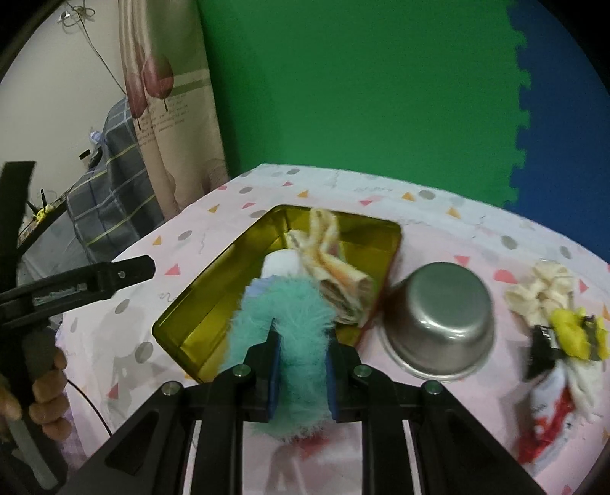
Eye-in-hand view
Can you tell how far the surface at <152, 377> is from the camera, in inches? 7.9
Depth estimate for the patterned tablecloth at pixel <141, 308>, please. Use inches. 11.0
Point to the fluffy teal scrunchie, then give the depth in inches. <284, 324>, 4.4 inches
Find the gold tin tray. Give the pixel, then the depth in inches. <214, 301>, 10.2 inches
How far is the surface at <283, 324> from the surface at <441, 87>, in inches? 17.0
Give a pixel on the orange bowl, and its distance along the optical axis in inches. Can't see any orange bowl.
